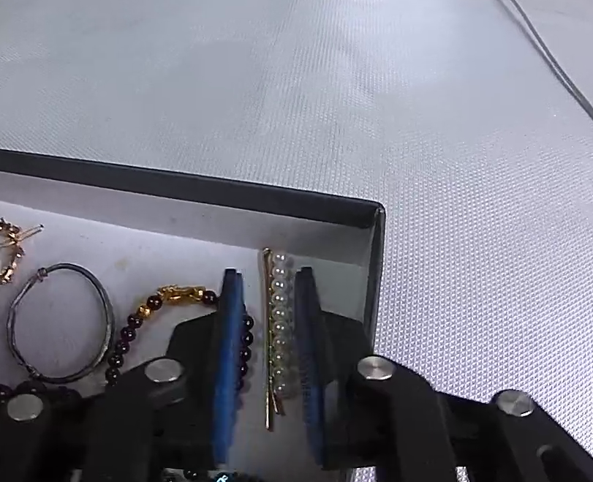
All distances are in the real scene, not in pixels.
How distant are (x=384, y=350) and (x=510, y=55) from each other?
197 mm

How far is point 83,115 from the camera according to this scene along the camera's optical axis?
0.718ft

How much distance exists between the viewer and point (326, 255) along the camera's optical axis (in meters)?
0.17

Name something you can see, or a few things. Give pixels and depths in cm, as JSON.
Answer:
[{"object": "white mat", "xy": [270, 62], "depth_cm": 23.5}, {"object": "shallow dark-rimmed tray", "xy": [123, 175], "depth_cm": 15.2}]

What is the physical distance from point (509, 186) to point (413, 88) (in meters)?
0.07

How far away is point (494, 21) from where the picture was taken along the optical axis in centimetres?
25.5

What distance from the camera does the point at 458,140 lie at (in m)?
0.21

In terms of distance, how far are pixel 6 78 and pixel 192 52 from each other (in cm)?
13.3

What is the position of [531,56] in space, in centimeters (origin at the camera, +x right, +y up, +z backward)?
(15.0, 10.9, -23.7)

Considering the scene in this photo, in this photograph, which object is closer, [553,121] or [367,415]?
[367,415]

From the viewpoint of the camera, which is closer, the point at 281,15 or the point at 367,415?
the point at 367,415

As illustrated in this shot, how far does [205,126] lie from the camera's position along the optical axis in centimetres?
21.2

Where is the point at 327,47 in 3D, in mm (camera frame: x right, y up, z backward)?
(19, 110, -240)

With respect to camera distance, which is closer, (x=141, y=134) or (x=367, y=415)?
(x=367, y=415)

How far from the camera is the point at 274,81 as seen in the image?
0.23 meters

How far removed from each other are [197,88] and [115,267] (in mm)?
109

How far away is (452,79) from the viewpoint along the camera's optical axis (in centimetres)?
22.6

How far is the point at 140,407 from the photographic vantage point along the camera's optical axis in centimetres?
7.0
